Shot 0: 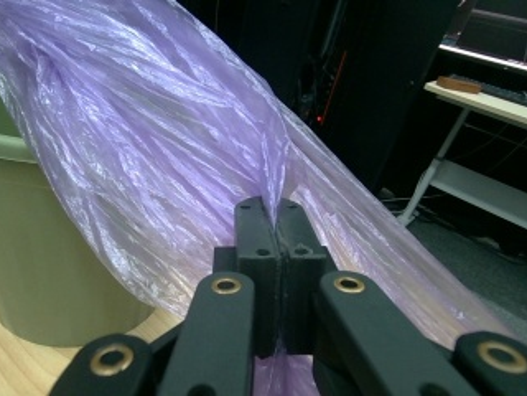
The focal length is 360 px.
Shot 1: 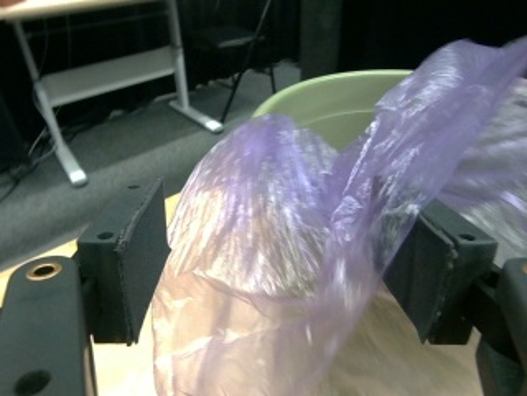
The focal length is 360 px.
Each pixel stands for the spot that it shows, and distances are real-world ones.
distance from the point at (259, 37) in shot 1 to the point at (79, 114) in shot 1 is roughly 1103 mm
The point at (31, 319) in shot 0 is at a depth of 259 mm.
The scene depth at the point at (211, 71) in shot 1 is 2373 mm.
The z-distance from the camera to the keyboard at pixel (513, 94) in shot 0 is 1497 mm.
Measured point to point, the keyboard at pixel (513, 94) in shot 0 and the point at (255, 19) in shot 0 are 1072 mm apart.
